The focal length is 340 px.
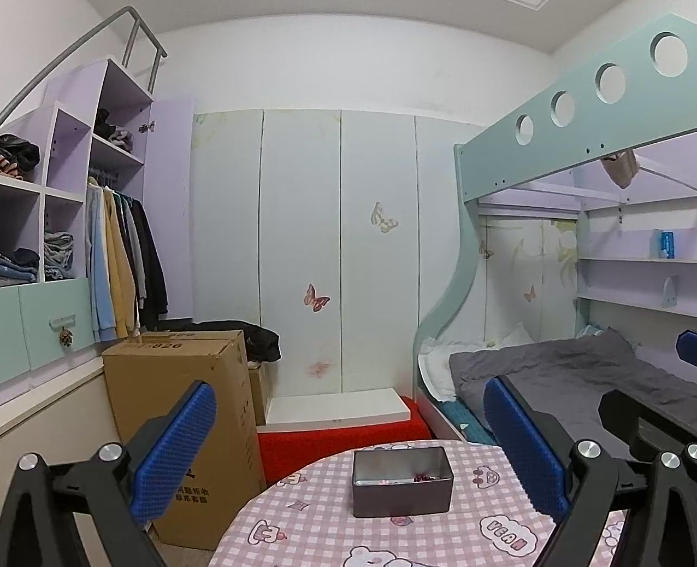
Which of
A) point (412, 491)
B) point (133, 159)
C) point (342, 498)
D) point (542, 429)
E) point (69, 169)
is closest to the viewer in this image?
point (542, 429)

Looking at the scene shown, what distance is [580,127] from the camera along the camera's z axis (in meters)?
0.749

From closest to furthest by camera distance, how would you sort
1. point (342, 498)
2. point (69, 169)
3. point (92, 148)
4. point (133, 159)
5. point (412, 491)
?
point (412, 491) < point (342, 498) < point (69, 169) < point (92, 148) < point (133, 159)

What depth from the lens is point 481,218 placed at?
1.687 m

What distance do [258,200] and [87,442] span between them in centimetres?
126.8

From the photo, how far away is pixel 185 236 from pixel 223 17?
1.361 metres

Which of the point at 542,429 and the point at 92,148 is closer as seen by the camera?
the point at 542,429

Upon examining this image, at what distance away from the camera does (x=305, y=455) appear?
4.214 ft

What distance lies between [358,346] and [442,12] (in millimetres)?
2034

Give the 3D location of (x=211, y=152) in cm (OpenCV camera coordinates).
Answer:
(-68.5, -65.4, 150.1)

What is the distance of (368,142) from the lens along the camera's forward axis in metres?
1.603

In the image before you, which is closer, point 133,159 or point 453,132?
point 133,159

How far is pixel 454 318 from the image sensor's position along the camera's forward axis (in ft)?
5.579

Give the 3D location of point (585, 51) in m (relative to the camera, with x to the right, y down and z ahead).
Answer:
(1.548, -1.522, 1.395)

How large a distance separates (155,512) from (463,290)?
173.9cm

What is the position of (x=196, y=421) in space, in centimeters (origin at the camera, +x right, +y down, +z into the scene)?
(-5.1, 4.6, 9.9)

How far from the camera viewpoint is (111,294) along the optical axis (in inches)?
39.23

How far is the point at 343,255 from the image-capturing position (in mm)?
1623

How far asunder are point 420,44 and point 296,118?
0.922m

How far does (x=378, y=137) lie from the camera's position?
5.274 ft

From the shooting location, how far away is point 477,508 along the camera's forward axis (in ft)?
1.283

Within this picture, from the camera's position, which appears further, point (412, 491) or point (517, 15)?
point (517, 15)

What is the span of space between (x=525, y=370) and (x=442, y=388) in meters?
0.398
